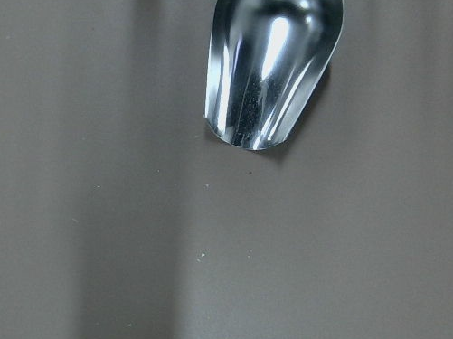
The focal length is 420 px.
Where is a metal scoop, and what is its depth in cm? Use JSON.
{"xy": [277, 23], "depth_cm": 32.4}
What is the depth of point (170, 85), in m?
0.361
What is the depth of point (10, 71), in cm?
37.4
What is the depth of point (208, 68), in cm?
34.1
